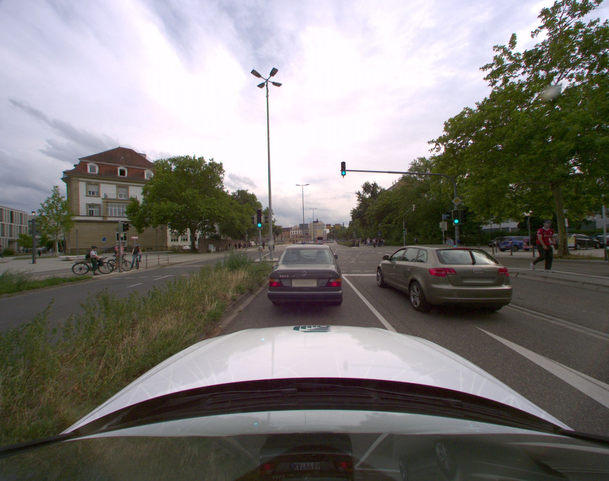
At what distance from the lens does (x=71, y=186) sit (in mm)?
42339

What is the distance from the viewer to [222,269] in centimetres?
758

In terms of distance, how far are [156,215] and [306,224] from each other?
24166mm

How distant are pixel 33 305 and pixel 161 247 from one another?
46282mm

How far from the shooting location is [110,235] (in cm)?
4264

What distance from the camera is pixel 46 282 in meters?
9.69

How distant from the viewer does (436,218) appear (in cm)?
4066

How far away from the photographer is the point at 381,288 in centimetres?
721

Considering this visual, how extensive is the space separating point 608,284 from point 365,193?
6308 cm

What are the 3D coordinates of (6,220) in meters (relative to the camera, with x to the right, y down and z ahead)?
(-81.80, -4.93, 61.77)

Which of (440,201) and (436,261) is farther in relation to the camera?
(440,201)

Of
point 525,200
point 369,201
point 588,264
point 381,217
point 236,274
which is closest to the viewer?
point 236,274

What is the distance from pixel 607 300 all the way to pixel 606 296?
56 centimetres

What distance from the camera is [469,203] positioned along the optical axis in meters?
17.2

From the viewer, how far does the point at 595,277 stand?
679 cm

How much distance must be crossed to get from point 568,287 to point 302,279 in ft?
25.6

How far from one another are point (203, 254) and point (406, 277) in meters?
32.4

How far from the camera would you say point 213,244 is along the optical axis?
131 ft

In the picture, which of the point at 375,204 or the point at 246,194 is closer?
the point at 375,204

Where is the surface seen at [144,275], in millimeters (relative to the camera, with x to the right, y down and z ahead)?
(-8999, 1963, 12480)

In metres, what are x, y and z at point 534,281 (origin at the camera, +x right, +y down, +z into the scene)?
(7.51, 1.38, 7.59)

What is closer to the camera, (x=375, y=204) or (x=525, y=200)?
(x=525, y=200)

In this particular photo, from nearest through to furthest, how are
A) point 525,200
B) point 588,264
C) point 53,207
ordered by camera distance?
1. point 588,264
2. point 525,200
3. point 53,207
